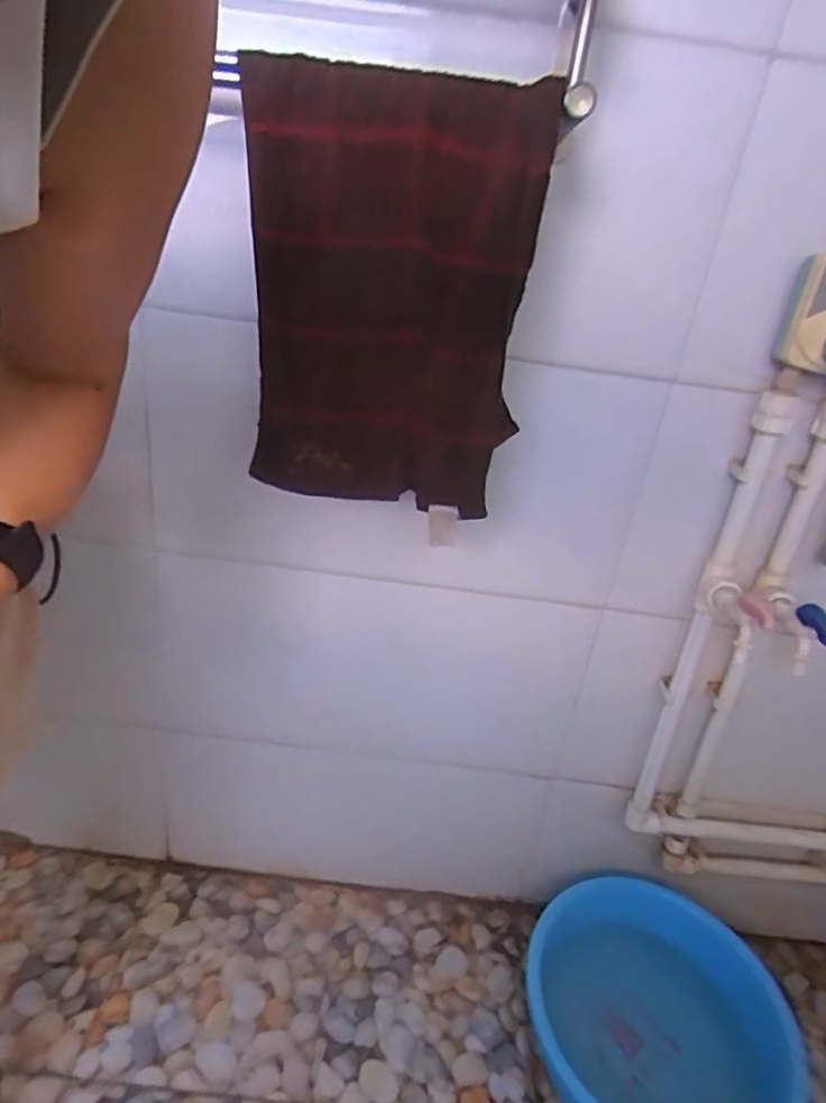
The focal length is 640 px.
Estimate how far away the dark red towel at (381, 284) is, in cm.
57.8
